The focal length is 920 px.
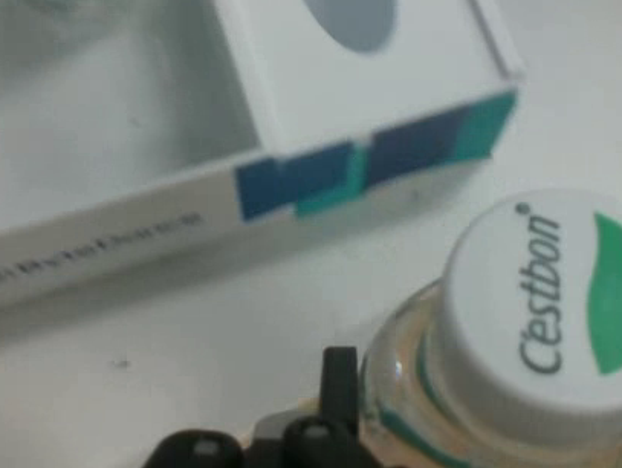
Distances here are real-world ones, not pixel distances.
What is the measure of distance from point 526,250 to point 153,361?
0.283 m

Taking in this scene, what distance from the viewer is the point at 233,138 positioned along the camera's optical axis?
0.428m

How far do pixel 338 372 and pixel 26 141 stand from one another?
308mm

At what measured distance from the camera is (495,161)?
430 millimetres

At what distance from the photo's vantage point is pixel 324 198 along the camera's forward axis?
0.405 metres

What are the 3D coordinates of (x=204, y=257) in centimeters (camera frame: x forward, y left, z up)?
(41.3, 4.8, -1.1)

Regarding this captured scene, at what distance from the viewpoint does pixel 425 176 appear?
0.426 m

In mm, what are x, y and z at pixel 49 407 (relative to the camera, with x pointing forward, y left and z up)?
(393, 110, -73)

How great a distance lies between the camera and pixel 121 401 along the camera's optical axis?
394 millimetres

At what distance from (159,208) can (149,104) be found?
3.79 inches

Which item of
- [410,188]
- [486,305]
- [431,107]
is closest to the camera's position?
[486,305]

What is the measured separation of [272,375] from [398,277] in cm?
7.1

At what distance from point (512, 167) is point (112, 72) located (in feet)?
0.636

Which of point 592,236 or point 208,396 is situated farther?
point 208,396

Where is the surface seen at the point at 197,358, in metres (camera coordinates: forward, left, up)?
(0.400, 0.049, -0.054)

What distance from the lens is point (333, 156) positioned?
14.47 inches

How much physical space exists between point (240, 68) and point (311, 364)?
5.13 inches

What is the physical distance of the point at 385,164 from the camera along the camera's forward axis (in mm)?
393

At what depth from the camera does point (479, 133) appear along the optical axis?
39.7 cm

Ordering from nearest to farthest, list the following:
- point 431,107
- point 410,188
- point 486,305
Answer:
point 486,305 < point 431,107 < point 410,188

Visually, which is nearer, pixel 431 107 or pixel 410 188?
pixel 431 107

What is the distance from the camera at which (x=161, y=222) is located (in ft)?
1.209

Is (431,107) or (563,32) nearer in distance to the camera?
(431,107)
